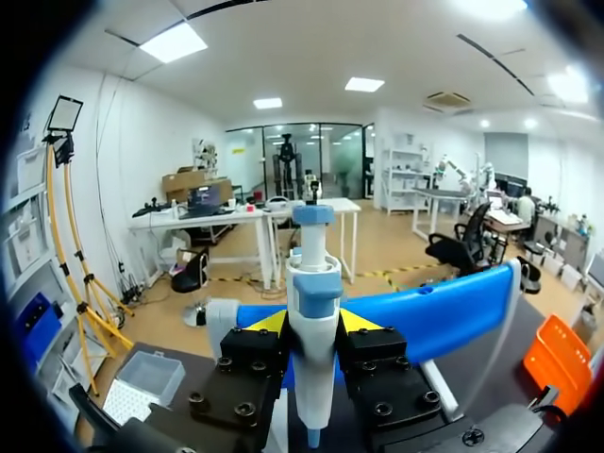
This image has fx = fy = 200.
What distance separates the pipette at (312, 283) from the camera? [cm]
8
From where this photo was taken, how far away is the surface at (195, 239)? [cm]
274
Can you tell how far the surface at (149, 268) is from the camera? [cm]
196
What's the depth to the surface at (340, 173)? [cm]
552
